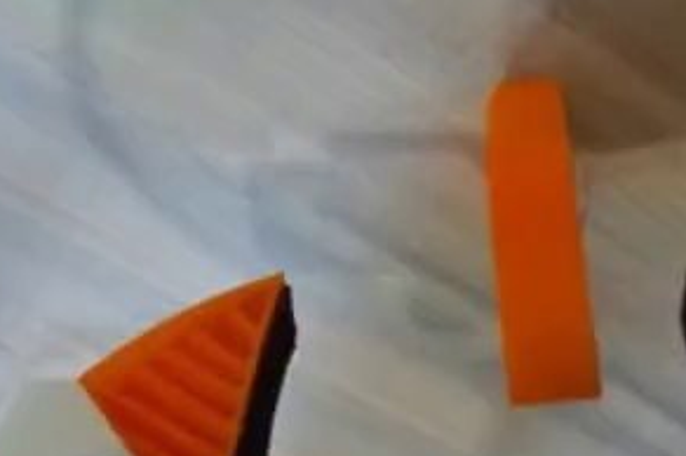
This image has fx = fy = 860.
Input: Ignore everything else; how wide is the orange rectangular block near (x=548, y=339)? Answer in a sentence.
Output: The orange rectangular block near (x=548, y=339) is roughly 18 millimeters across.
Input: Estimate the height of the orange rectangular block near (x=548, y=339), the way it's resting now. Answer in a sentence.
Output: The orange rectangular block near (x=548, y=339) stands 88 millimeters high.
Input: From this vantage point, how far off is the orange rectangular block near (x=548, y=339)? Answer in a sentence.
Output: The orange rectangular block near (x=548, y=339) sits 178 millimeters from the camera.
